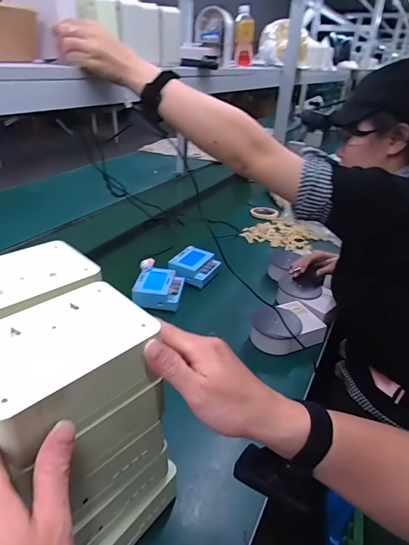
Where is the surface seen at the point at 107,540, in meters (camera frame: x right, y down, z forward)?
(-0.097, 0.267, 0.352)

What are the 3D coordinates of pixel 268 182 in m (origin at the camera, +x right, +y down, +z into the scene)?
(0.107, -0.149, 0.584)

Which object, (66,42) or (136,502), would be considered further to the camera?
(66,42)

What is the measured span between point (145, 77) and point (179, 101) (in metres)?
0.065

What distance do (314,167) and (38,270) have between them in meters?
0.434

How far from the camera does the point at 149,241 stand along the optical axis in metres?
1.121

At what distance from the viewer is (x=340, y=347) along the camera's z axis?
0.877m

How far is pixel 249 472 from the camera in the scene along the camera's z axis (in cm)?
32.9

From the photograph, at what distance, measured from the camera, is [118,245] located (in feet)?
3.658

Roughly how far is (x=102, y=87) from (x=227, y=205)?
79.5 centimetres

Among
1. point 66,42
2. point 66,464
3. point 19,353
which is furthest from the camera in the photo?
point 66,42

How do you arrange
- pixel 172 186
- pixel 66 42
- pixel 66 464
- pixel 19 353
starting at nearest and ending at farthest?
pixel 66 464 → pixel 19 353 → pixel 66 42 → pixel 172 186

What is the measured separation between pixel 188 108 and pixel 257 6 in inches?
52.70

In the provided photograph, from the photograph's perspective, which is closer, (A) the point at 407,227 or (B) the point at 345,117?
(B) the point at 345,117

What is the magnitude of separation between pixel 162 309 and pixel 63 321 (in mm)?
446

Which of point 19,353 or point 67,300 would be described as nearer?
point 19,353

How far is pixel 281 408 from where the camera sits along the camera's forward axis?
308 millimetres

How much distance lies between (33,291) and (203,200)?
1.089 metres

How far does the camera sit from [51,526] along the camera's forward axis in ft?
0.672

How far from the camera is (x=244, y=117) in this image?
55.1 centimetres

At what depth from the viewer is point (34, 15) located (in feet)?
1.753

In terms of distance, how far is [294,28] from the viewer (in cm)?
118.9

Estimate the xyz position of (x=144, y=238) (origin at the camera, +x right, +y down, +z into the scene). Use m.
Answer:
(-0.191, -0.108, 1.132)
